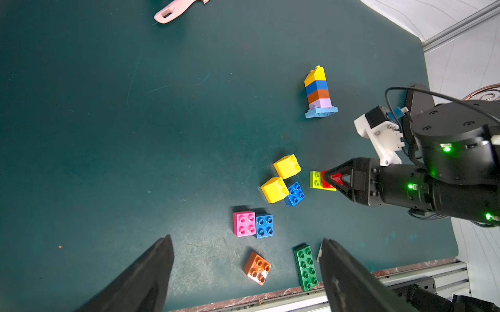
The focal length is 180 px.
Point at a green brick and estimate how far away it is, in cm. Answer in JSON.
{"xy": [304, 261], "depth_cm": 31.2}
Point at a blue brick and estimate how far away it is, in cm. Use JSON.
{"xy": [295, 196], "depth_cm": 31.4}
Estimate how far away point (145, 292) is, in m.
0.071
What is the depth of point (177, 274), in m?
0.244
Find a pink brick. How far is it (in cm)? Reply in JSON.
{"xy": [243, 229], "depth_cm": 27.2}
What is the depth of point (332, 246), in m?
0.087
